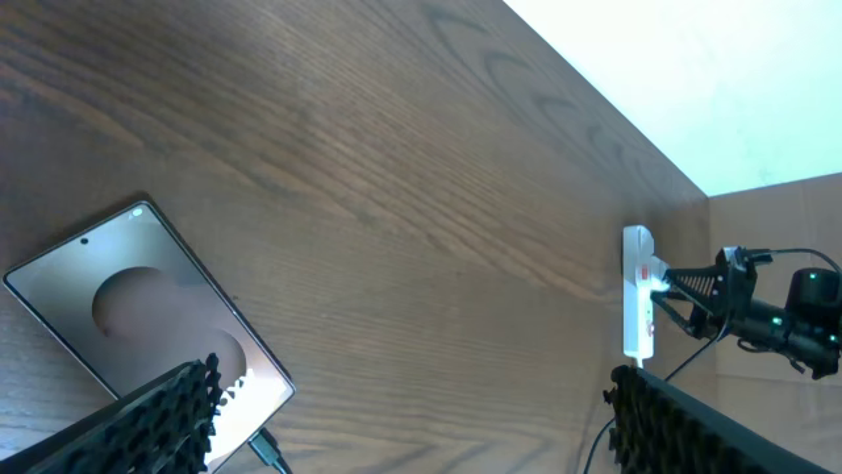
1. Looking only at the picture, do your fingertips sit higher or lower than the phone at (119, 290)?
Lower
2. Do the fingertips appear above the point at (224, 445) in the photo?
Yes
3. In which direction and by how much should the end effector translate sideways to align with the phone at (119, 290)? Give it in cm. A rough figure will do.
left: 18
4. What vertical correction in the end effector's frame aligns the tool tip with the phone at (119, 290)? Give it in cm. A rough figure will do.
down: 6
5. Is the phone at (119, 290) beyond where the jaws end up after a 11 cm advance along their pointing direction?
Yes
